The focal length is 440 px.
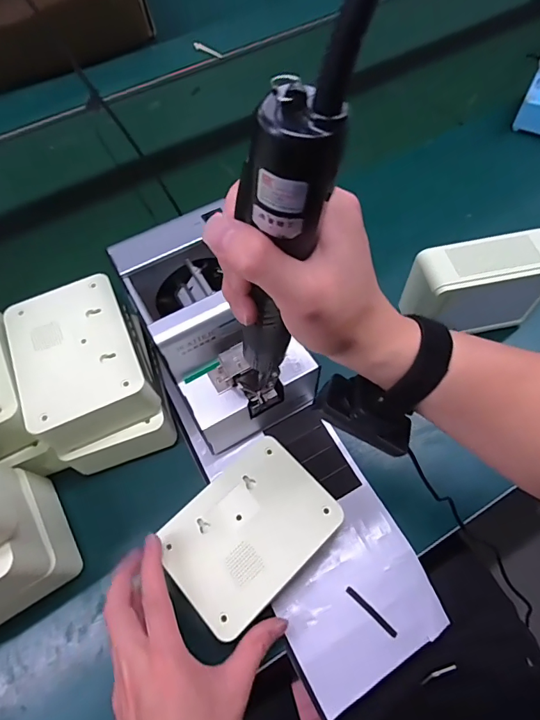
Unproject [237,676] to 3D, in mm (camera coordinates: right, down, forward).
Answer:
(-24, 227, 311)

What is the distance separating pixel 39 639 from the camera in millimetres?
382

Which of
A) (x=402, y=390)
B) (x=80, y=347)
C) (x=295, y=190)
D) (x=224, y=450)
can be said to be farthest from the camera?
(x=224, y=450)

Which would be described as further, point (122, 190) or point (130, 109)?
point (130, 109)

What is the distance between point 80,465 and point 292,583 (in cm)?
22.8

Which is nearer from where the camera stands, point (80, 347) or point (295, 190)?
point (295, 190)

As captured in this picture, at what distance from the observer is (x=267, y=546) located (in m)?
0.361

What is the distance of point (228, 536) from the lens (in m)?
0.365

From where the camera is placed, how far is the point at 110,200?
25.03 inches

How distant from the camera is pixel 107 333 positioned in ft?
1.295

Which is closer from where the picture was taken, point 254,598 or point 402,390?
point 402,390

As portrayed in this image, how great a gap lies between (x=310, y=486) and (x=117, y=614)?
177 mm

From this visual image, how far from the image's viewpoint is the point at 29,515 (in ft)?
1.206

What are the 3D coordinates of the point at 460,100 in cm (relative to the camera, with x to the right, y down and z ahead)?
(31.8, -43.3, 72.7)

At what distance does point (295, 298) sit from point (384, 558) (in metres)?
0.296

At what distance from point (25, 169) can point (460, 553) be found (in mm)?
887

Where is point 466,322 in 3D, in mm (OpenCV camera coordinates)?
(216, -41, 477)

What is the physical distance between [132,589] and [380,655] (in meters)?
0.221

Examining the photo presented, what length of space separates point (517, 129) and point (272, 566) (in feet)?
2.288

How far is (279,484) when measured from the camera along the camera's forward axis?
38.2 cm

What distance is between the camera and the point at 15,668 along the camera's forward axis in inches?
14.64

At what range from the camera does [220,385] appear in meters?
0.399

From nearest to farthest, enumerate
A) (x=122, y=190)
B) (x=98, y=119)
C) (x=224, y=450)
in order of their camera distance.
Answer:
(x=224, y=450)
(x=122, y=190)
(x=98, y=119)
